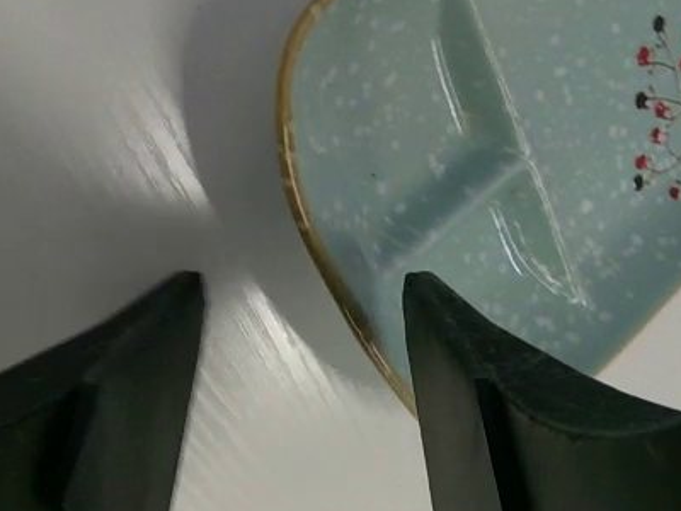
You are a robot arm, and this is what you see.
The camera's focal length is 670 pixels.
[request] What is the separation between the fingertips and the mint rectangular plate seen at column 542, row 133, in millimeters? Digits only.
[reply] 83
